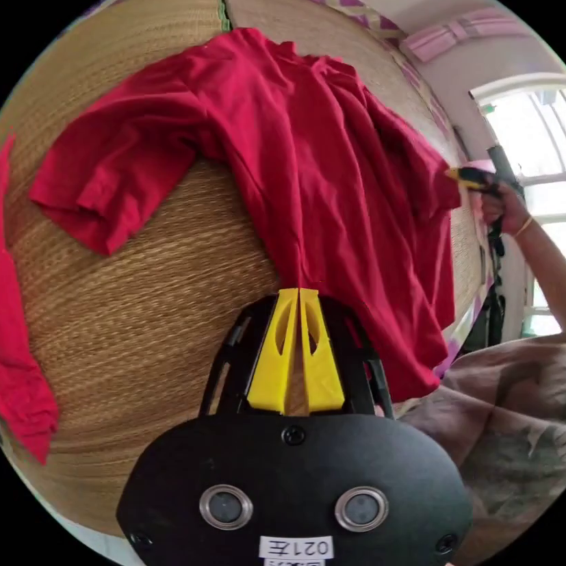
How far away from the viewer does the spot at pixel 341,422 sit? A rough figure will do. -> Roughly 5 centimeters from the viewpoint.
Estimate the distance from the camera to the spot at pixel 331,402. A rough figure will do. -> Estimated at 6 centimeters.
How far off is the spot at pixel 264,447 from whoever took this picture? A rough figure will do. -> Somewhere near 4 centimeters.
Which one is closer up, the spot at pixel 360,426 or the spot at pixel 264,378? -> That's the spot at pixel 360,426.
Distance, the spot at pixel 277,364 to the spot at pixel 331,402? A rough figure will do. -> The distance is about 3 centimeters.
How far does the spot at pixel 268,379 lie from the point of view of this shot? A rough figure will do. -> Roughly 7 centimeters.
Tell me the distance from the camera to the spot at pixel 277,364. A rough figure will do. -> The spot at pixel 277,364 sits about 8 centimeters away.
